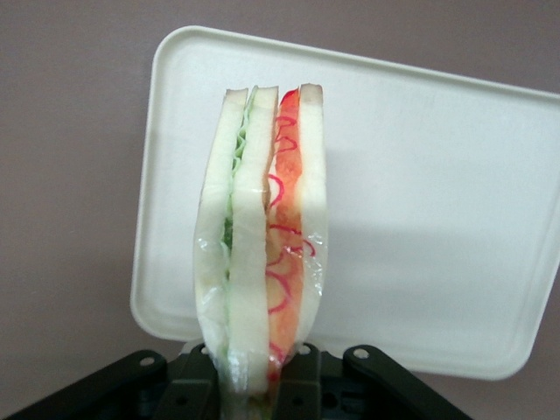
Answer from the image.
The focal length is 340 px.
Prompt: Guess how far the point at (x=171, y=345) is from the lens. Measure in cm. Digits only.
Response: 32.1

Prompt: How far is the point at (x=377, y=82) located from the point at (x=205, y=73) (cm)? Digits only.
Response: 14.3

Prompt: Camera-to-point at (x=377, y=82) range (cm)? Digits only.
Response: 28.3

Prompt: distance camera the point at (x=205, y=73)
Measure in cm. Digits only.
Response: 27.6

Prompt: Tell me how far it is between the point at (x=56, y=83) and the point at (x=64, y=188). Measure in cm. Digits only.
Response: 8.6

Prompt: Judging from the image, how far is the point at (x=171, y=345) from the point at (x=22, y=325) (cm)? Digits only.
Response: 13.7

